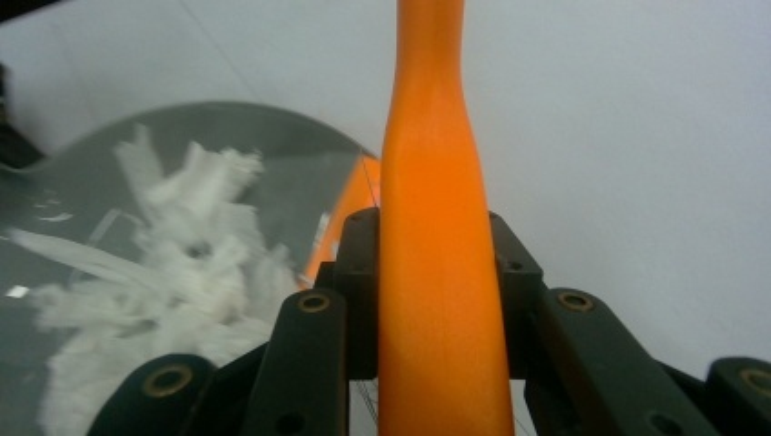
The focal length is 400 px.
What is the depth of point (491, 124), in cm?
21.6
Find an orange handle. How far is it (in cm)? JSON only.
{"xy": [446, 396], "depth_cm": 6.6}
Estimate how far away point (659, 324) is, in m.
0.156
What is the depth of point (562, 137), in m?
0.207
